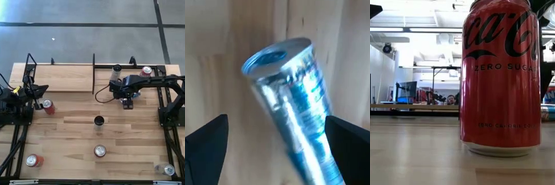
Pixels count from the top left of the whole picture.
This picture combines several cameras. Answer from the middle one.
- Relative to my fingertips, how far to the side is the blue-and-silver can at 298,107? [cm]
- Right 1.1 centimeters
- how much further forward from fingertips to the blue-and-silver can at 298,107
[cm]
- 0.9 centimeters
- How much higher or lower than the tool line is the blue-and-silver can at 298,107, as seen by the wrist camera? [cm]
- Up 0.5 centimeters
